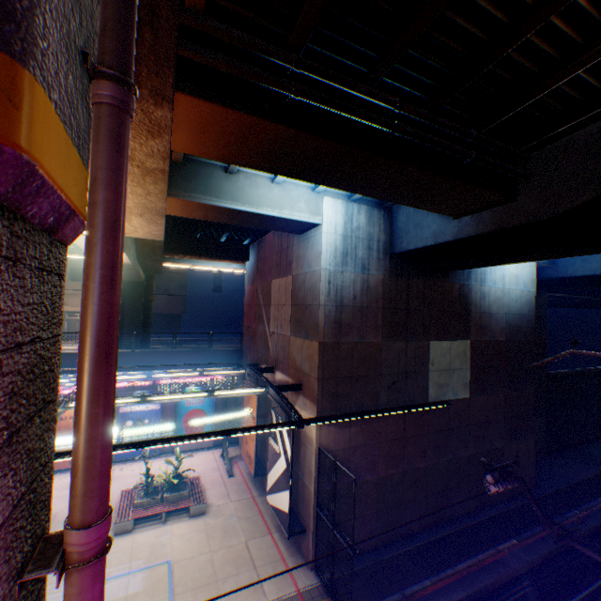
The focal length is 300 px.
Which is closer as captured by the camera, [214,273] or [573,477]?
[573,477]

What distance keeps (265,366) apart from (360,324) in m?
6.37

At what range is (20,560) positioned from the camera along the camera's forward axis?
155 centimetres

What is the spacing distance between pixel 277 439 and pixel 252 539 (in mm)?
4574

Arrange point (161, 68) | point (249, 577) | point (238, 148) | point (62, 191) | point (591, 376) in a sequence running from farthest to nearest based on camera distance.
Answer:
point (591, 376) > point (249, 577) > point (238, 148) > point (161, 68) > point (62, 191)

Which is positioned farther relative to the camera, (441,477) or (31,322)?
(441,477)

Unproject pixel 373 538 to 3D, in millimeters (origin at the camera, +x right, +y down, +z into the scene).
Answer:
(3207, 10490, 13242)

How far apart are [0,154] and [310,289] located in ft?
39.9

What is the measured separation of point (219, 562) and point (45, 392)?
571 inches

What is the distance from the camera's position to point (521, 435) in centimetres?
1795

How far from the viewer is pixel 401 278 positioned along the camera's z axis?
1417cm

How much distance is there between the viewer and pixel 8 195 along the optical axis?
121 centimetres

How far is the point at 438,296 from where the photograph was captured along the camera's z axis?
15172 millimetres

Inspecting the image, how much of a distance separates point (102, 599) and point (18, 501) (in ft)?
2.90

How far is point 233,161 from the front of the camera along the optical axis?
741 centimetres

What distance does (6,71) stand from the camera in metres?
1.07

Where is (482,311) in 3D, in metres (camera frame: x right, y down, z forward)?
(10.03, 0.60, 16.59)

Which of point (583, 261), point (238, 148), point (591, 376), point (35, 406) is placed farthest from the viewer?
point (591, 376)

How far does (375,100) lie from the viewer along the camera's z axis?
6.53 m

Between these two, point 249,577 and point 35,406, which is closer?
point 35,406

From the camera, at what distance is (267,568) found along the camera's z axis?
11922 millimetres

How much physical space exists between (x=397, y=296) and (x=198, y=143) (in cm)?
1059

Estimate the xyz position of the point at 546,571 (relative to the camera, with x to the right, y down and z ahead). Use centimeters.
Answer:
(1071, 1181, 1310)
